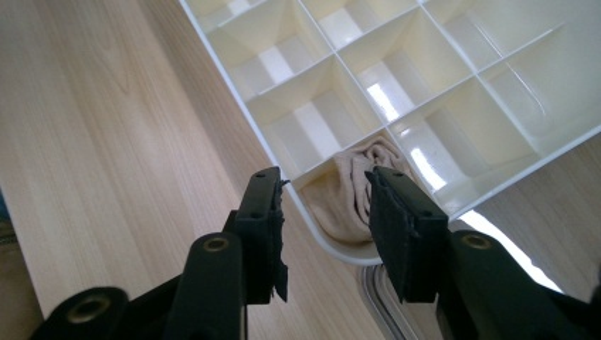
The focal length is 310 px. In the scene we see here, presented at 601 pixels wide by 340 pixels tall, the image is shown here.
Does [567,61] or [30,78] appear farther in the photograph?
[30,78]

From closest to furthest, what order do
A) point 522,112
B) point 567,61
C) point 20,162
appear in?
point 567,61, point 522,112, point 20,162

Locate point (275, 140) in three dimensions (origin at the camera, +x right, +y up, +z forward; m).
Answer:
(-0.018, 0.022, 0.234)

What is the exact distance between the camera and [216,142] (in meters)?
0.242

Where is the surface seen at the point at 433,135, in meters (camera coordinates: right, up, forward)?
(0.097, 0.025, 0.225)

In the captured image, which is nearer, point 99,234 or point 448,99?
point 448,99

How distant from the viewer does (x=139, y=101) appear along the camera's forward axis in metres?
0.255

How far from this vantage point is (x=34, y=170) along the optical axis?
0.821ft

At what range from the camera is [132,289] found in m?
0.225

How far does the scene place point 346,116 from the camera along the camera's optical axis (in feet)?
0.767

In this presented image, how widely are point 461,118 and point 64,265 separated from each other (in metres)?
0.313

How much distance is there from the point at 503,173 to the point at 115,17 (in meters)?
0.330

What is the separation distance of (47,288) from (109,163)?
0.103 meters

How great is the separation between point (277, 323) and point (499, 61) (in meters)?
0.223

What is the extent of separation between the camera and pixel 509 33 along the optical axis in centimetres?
22.2

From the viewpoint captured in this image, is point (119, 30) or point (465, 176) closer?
point (465, 176)

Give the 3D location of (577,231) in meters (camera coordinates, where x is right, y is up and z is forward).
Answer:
(0.186, -0.042, 0.205)

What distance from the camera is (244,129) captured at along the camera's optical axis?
0.795 feet

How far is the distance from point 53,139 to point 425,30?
0.301m

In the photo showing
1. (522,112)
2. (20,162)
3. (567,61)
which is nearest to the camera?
(567,61)

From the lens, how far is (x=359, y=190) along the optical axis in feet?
0.572

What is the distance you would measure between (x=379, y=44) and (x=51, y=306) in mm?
307

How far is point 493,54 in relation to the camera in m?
0.231
